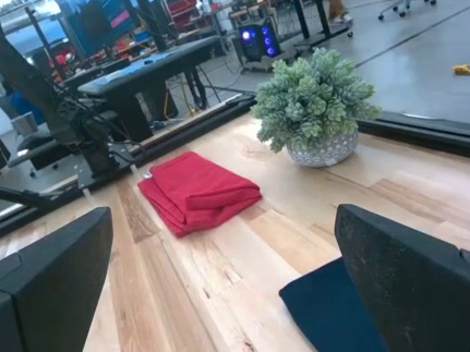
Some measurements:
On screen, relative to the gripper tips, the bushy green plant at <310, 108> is higher.
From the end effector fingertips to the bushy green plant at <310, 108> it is 0.327 m.
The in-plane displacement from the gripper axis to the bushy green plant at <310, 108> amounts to 0.125 m to the right and 0.033 m down.
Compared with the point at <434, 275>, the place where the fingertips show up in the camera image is higher.
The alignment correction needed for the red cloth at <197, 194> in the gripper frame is 0.002 m to the left and 0.155 m down.
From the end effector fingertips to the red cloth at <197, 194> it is 0.360 m.
